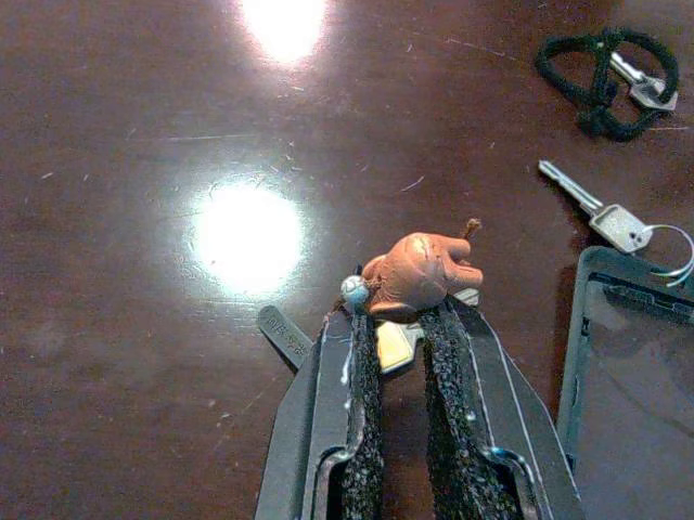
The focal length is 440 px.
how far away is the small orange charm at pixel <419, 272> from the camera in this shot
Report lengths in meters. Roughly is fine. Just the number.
0.09

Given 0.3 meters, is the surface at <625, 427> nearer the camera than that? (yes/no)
yes

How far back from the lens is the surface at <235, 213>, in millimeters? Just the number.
152

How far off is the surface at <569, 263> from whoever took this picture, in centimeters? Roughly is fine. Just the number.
15

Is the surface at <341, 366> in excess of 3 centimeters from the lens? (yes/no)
yes

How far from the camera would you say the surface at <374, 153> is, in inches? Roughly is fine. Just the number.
7

